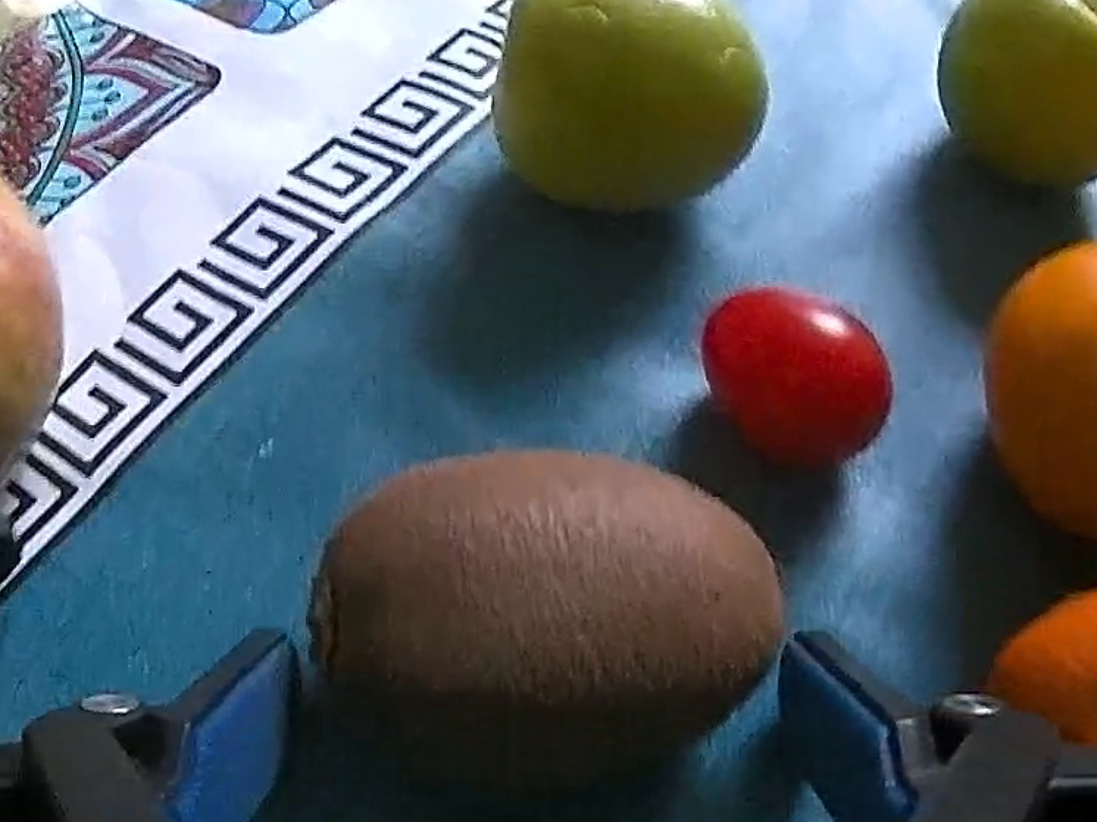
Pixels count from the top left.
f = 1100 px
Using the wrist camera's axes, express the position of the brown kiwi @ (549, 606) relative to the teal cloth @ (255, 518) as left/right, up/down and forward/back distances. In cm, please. right 4.9, down 0.5 and back 4.7
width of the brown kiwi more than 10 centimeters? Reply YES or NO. NO
